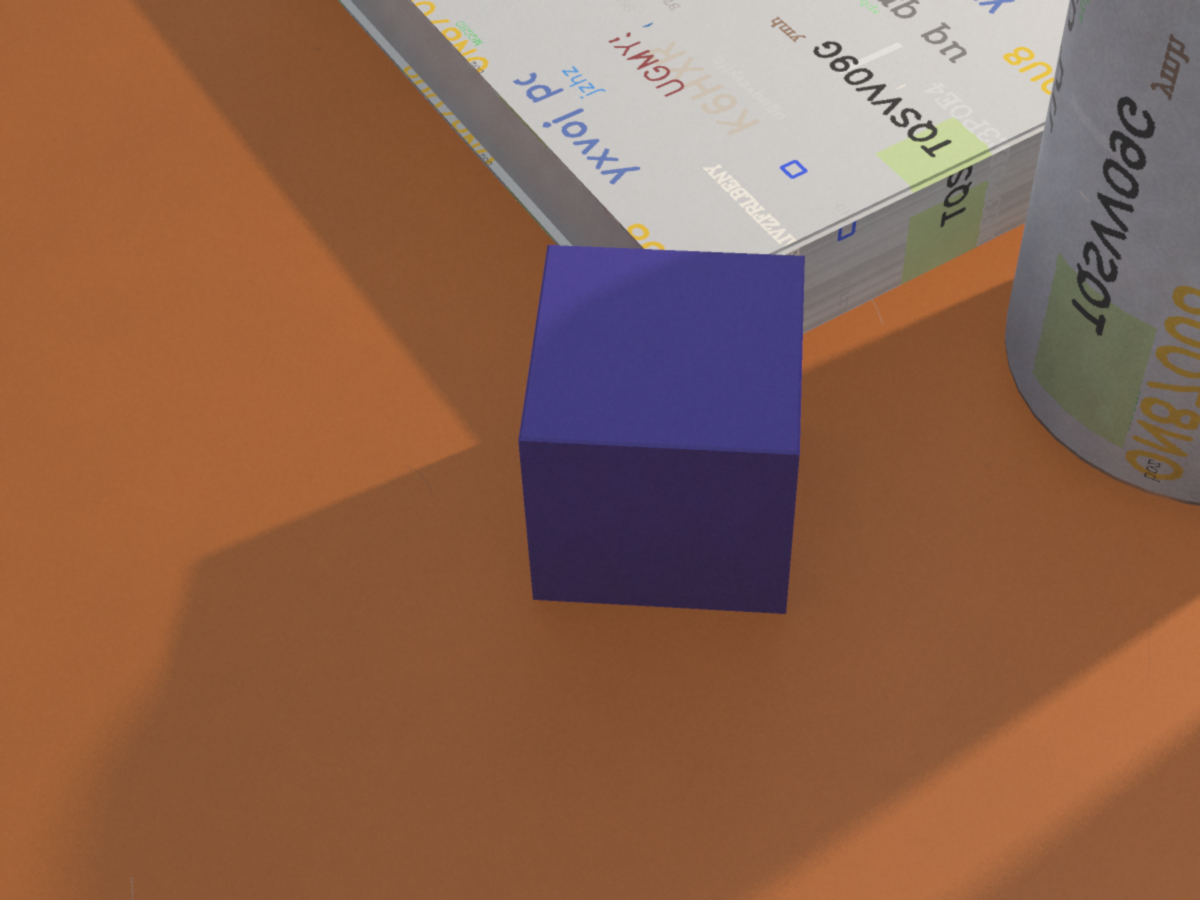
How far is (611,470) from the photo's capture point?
0.984 ft

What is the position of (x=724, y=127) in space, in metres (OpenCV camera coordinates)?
(0.024, -0.063, 0.369)

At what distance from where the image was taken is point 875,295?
374mm

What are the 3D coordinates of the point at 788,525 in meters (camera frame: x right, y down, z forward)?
(0.030, 0.012, 0.307)

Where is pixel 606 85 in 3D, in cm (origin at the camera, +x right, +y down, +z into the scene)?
(0.1, -7.2, 37.8)

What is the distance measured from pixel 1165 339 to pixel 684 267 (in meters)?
0.079

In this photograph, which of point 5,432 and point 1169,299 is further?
point 5,432

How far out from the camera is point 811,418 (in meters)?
0.355

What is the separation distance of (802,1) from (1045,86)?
0.177 feet

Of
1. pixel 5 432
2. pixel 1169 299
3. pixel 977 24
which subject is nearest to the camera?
pixel 1169 299

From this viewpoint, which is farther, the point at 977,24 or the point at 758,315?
the point at 977,24

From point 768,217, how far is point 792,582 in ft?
0.229

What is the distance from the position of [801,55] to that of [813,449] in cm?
8.6

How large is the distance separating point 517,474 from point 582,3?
0.109 m

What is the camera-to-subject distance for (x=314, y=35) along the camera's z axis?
432 millimetres

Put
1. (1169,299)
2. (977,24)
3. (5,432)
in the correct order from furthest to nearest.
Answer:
(977,24) → (5,432) → (1169,299)

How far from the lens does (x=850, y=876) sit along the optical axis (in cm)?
29.5

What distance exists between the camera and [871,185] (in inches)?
14.08

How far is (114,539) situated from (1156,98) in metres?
0.192

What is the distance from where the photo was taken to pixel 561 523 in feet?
1.023

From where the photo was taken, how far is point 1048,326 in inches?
13.07

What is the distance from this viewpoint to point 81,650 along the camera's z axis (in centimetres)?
32.6

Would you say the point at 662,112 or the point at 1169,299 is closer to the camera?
the point at 1169,299
